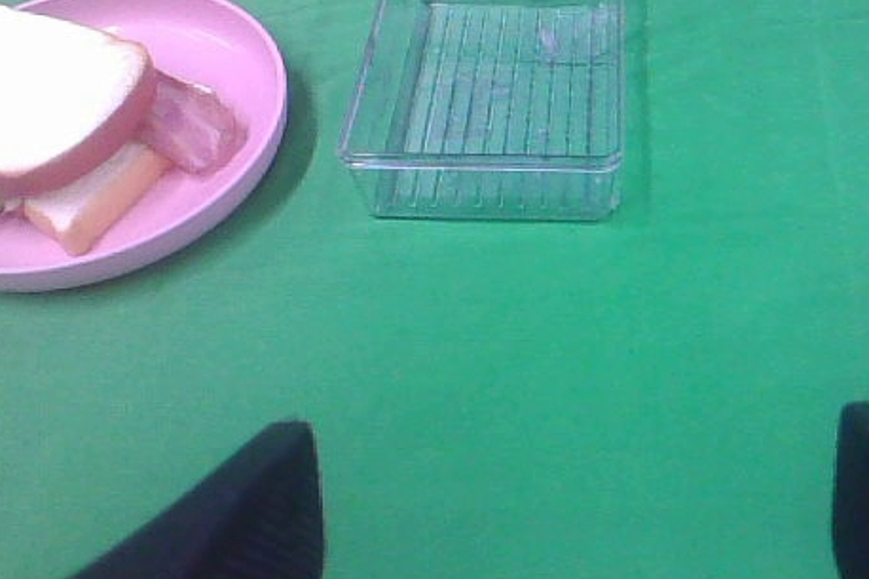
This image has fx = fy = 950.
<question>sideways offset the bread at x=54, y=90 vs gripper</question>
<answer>23.0 centimeters left</answer>
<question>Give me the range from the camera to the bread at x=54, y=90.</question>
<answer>44.5 centimeters</answer>
